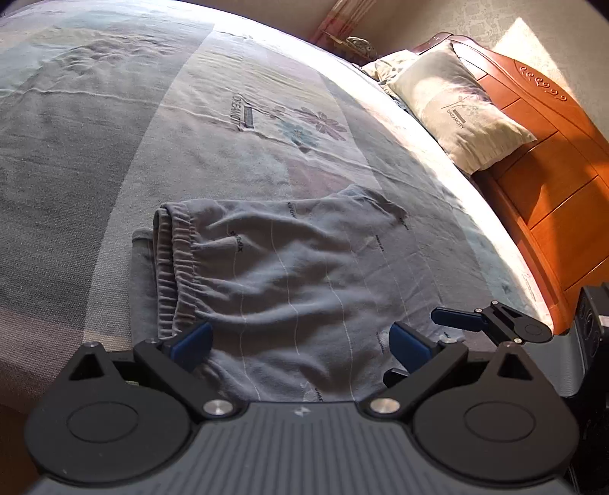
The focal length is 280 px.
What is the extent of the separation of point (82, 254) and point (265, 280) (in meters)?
0.134

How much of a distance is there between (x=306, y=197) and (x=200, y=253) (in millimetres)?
171

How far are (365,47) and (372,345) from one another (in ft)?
6.695

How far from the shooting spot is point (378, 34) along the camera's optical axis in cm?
188.8

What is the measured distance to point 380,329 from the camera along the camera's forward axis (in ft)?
0.774

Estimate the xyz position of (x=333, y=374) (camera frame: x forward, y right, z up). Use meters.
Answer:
(0.183, 0.023, -0.080)

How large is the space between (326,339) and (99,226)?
0.189m

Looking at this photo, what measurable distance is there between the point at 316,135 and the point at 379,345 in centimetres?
34.7

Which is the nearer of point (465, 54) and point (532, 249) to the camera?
point (532, 249)

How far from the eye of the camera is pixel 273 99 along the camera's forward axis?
17.59 inches

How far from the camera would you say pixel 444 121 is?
0.904m

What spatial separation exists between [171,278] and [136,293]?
0.093 ft

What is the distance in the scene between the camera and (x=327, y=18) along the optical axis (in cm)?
172.3

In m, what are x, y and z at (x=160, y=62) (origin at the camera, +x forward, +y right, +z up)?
(0.349, -0.235, 0.327)

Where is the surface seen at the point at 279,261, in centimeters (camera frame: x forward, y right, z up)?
(21.0, -1.6, -0.3)

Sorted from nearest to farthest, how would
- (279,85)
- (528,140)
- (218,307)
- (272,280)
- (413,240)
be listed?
(218,307) → (272,280) → (413,240) → (279,85) → (528,140)

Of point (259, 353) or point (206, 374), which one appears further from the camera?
point (259, 353)

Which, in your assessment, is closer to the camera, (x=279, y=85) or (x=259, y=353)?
(x=259, y=353)

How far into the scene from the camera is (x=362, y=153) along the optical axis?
0.481 m

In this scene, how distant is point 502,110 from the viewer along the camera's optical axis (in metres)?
0.902

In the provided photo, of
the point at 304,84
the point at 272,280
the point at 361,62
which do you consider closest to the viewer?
the point at 272,280

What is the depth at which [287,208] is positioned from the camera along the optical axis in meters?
0.259

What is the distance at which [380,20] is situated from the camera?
5.838 feet
